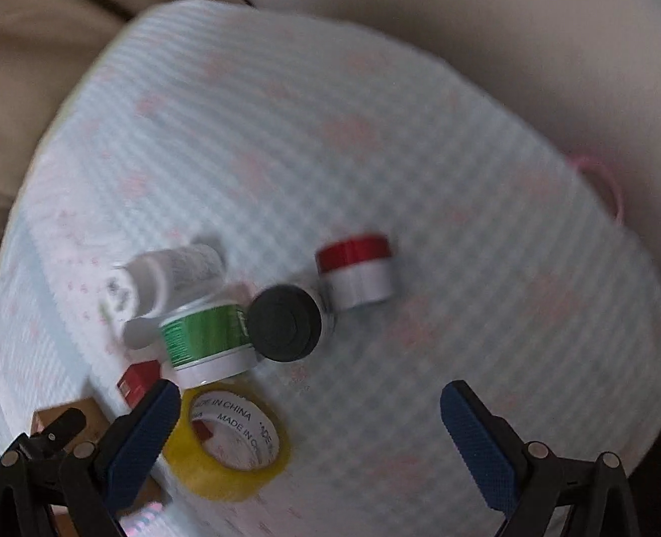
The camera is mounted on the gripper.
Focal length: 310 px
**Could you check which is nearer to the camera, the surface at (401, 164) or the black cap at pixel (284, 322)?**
I'd say the black cap at pixel (284, 322).

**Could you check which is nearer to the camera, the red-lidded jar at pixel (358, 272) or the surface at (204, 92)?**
I'd say the red-lidded jar at pixel (358, 272).

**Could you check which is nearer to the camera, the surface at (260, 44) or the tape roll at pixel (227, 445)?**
I'd say the tape roll at pixel (227, 445).

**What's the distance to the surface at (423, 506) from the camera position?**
Its depth is about 188 mm.

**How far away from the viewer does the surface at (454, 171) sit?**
The depth is 217 mm.

